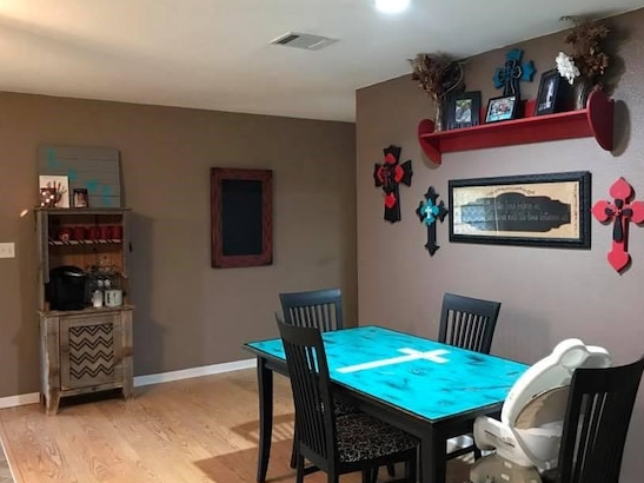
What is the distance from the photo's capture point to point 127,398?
4.74m

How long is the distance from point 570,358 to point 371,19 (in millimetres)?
1766

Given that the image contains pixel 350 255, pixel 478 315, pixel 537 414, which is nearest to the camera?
pixel 537 414

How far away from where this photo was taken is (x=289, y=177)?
19.1ft

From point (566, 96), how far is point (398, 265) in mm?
1598

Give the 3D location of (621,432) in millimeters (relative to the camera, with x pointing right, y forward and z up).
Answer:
(998, 2054, -639)

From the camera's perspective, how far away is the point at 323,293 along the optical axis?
370 centimetres

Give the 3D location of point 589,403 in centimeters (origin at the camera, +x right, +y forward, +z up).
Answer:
(82, 188, -49)

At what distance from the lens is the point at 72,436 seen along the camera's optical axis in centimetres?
400

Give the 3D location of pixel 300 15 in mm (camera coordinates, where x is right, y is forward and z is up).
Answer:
(-96, 2840, 1024)

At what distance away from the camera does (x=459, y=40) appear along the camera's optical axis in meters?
3.25

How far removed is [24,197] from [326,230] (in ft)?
8.72

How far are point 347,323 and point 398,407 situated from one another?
4191mm

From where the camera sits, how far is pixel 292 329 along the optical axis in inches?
100

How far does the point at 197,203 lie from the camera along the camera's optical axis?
17.6 feet

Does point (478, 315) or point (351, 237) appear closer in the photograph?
point (478, 315)

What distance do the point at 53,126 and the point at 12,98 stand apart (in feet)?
1.07

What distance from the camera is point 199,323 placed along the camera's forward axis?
543cm

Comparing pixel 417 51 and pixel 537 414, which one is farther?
pixel 417 51

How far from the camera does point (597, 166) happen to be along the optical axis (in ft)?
9.59

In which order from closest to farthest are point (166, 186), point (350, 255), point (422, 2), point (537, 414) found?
point (537, 414), point (422, 2), point (166, 186), point (350, 255)

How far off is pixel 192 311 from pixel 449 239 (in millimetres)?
2566

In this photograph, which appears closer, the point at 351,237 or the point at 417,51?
the point at 417,51
